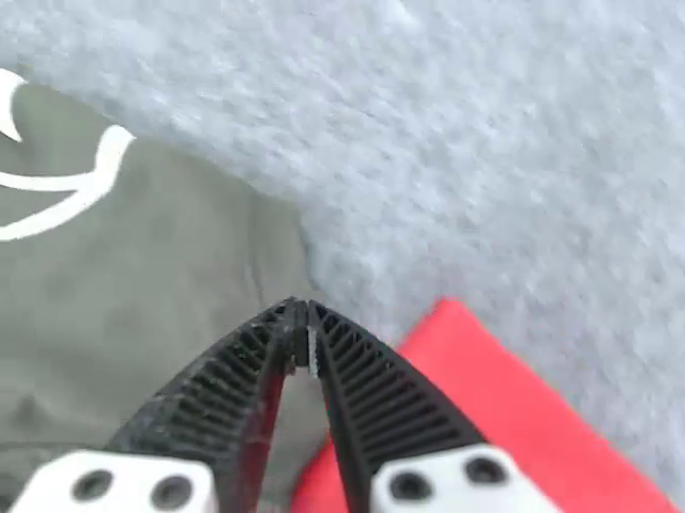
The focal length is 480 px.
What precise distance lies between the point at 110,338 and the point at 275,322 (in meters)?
0.094

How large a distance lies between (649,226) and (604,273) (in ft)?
0.106

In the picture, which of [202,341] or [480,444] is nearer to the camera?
[480,444]

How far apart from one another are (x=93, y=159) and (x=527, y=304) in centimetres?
19.1

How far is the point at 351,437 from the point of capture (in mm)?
87

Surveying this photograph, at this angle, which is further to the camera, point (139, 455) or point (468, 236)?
point (468, 236)

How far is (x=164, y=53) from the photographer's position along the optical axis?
182 mm

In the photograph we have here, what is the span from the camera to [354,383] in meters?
0.100

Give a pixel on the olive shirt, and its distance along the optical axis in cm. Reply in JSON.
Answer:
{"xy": [140, 258], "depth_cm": 18.5}

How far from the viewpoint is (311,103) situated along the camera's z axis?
195mm

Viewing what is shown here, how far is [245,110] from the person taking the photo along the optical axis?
7.46 inches

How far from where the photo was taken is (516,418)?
20.2cm

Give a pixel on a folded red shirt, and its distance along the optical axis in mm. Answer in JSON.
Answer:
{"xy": [482, 374], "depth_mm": 198}

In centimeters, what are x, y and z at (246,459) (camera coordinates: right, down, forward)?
(-1.6, 3.8, 8.8)

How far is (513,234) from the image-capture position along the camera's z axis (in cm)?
21.9

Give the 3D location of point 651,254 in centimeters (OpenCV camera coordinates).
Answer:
(15.2, 0.2, 23.5)

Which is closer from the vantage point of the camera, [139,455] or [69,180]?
[139,455]

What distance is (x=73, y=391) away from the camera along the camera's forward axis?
0.182m

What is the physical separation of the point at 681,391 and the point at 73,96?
308mm
